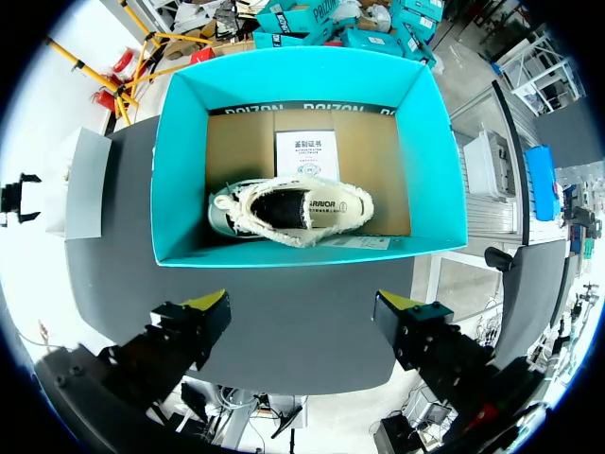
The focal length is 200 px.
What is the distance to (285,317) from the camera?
1.153 ft

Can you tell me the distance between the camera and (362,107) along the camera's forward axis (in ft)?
1.06

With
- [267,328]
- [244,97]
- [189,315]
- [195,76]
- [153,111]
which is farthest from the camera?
[153,111]

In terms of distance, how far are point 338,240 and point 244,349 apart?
1.015 feet

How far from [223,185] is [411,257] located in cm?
38.9

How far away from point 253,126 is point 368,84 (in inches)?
8.87

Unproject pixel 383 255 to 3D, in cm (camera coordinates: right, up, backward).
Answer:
(7.4, -2.8, -17.4)

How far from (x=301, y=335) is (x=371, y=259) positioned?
0.869 feet

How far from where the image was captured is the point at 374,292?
35.2 cm

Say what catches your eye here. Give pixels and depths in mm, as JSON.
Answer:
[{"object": "cream shoe", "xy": [292, 210], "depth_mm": 266}, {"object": "printed sheet", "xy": [306, 153], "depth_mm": 346}]

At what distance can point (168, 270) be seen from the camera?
347mm

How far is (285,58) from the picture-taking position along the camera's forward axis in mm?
209

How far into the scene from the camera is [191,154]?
0.930 ft

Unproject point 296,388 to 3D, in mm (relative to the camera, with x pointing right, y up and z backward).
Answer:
(-18, -387, -356)

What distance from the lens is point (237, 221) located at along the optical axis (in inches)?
10.54

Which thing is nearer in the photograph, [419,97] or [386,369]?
[419,97]

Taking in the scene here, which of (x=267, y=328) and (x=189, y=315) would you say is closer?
(x=189, y=315)

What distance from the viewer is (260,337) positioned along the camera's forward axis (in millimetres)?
352
